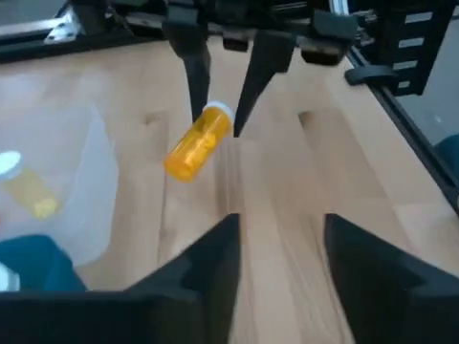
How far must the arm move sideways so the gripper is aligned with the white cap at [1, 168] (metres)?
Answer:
Left: 0.196 m
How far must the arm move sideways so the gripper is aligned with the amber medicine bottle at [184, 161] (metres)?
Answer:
Left: 0.058 m
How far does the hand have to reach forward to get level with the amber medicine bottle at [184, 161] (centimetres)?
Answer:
9.8 cm
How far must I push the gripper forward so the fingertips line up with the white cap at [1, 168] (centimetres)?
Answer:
11.4 cm
